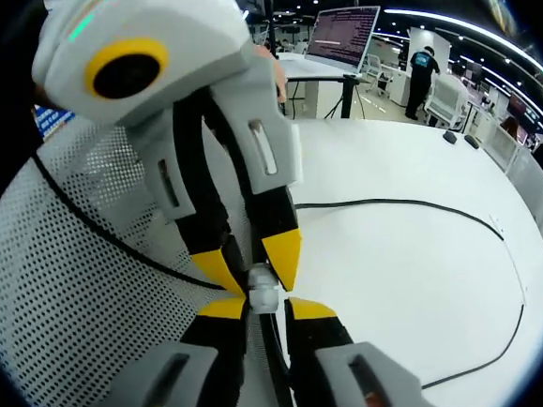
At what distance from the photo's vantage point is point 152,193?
9.4 cm

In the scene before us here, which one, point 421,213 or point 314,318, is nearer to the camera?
point 314,318

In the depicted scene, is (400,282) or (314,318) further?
(400,282)

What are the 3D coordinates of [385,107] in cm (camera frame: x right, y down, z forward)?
(199.7, -170.9, 276.4)

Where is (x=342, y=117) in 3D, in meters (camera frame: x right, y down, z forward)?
(0.275, -0.335, 0.685)

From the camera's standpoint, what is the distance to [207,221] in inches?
3.84

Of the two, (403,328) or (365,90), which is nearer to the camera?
(403,328)

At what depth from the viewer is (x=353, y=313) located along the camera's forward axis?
188 millimetres

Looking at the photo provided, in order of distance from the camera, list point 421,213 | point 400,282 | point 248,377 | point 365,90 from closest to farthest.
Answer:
point 248,377 < point 400,282 < point 421,213 < point 365,90

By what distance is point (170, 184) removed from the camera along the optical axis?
0.094 m

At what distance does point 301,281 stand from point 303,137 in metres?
0.340

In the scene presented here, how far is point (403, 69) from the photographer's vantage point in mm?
3197

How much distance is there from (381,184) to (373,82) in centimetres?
439.5

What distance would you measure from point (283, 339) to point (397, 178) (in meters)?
0.359

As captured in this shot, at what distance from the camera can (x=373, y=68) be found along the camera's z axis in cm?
310.4

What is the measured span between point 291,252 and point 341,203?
0.753 ft

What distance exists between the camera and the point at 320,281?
0.719ft

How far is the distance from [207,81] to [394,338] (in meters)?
0.284

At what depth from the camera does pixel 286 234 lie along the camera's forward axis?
0.095 m

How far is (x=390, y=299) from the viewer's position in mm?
193

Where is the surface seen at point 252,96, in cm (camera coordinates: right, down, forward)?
(-0.8, -4.7, 7.8)

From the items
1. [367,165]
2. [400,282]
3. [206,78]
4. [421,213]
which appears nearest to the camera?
[206,78]

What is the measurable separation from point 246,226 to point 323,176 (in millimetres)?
167
